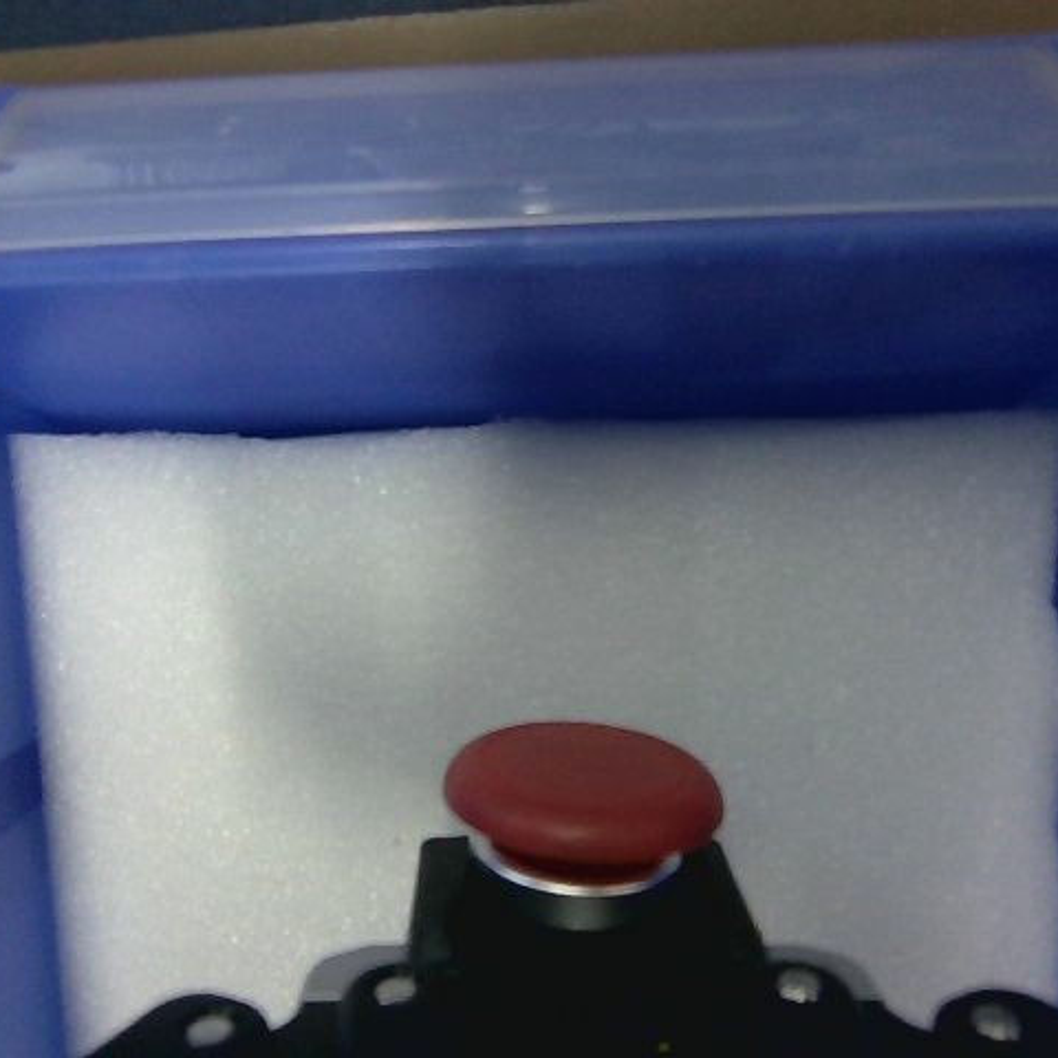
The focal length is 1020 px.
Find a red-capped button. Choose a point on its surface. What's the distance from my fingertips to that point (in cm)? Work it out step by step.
Where the fingertips would meet: pixel (585, 898), depth ≈ 16.0 cm
Red-capped button: pixel (576, 803), depth ≈ 13.5 cm
Ahead = object depth - fingertip depth = 13.5 - 16.0 = -2.5 cm
Right of the fingertips ≈ -0.3 cm
Down from the fingertips ≈ -2.2 cm
Distance = √(ahead² + right² + down²) = √((-2.5)² + (-0.3)² + (-2.2)²) = 3.3 cm
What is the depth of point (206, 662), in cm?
21.2
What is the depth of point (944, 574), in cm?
21.1
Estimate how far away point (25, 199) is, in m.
0.160
